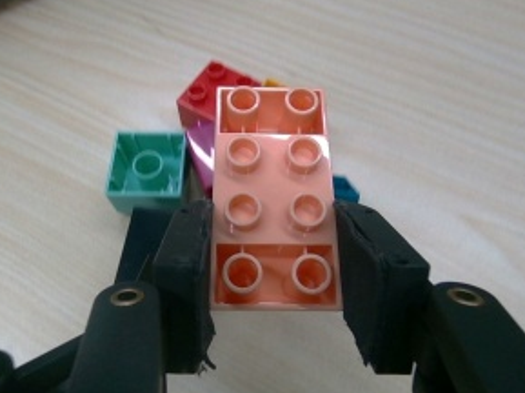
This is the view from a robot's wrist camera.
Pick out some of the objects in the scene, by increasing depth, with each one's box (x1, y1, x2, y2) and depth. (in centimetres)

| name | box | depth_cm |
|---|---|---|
| purple toy brick | [185, 122, 214, 198] | 16.3 |
| blue toy brick | [332, 175, 360, 204] | 17.1 |
| green toy brick | [105, 131, 187, 213] | 17.7 |
| red toy brick | [176, 62, 260, 129] | 18.6 |

